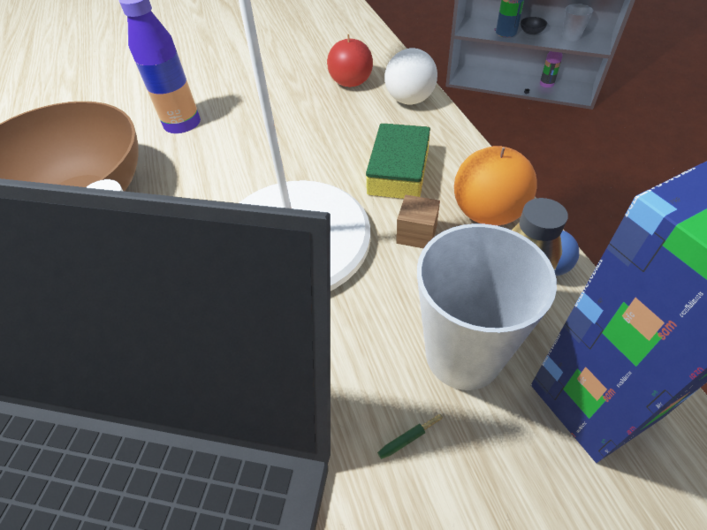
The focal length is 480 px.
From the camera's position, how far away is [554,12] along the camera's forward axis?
5.636 feet

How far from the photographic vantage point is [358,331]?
0.417 meters

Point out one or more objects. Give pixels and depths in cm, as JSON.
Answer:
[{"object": "cup", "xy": [481, 295], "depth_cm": 38.2}, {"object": "plug", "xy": [406, 438], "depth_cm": 35.0}, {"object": "cube", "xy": [417, 221], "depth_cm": 44.8}, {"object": "ball", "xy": [411, 76], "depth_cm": 57.7}]

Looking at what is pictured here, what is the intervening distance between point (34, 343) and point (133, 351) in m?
0.079

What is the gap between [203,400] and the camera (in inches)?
13.04

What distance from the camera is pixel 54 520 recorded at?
32.4 centimetres

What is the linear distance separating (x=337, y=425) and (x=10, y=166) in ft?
1.561

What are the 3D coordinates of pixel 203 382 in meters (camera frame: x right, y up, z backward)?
(-0.101, -0.079, -0.322)

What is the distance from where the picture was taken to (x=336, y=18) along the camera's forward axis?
793mm

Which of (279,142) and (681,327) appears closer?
(681,327)

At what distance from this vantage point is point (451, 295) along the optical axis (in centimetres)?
38.4

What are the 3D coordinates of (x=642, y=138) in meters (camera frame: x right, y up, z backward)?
(0.999, 0.439, -1.652)

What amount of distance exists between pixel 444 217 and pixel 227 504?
328 millimetres

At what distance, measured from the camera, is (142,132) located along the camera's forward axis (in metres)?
0.620

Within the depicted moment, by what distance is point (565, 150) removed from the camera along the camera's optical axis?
163.2cm

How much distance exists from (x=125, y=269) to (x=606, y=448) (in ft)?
1.088

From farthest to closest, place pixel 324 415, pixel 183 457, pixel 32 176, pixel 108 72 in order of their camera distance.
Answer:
pixel 108 72
pixel 32 176
pixel 183 457
pixel 324 415

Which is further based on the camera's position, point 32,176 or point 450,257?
point 32,176
